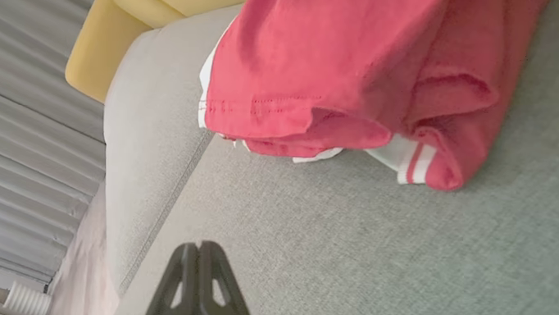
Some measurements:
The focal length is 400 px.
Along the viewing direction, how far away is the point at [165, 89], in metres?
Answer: The camera is 0.822 m from the point at [165, 89].
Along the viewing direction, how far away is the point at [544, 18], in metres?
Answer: The camera is 0.184 m from the point at [544, 18].
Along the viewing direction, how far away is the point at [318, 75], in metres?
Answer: The camera is 0.179 m from the point at [318, 75].
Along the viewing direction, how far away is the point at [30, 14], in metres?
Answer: The camera is 3.124 m from the point at [30, 14].
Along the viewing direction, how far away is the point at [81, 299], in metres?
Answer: The camera is 2.228 m from the point at [81, 299].
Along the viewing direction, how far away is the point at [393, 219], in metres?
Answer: The camera is 0.184 m from the point at [393, 219].
